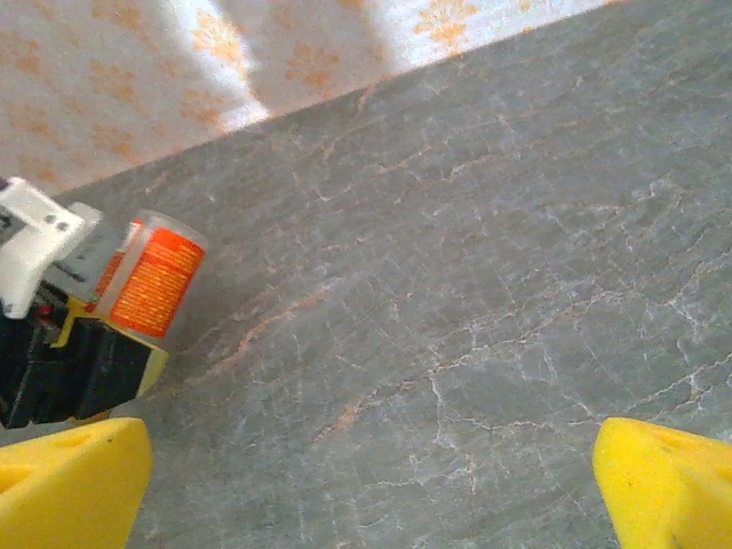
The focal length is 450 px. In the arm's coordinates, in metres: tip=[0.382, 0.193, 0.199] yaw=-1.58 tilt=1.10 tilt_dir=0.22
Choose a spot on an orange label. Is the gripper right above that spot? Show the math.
Orange label: pixel (145, 305)
Going straight down, the gripper lands at: (510, 518)
Error right in the picture ≈ -0.215 m
Error up in the picture ≈ 0.131 m
Picture right, in the arm's axes = (cos(yaw), sin(yaw)) = (cos(-1.58), sin(-1.58)) = (-0.009, -1.000)
Picture up, in the arm's axes = (-sin(yaw), cos(yaw)) = (1.000, -0.009)
Move = error right * picture right + error up * picture up = -0.215 * (-0.009, -1.000) + 0.131 * (1.000, -0.009) = (0.133, 0.214) m
New position = tip + move = (0.382, 0.193) + (0.133, 0.214) = (0.515, 0.407) m
Distance to move = sqrt(0.133^2 + 0.214^2) = 0.252 m
Lined up (within 0.02 m)? 0.252 >= 0.02, so no
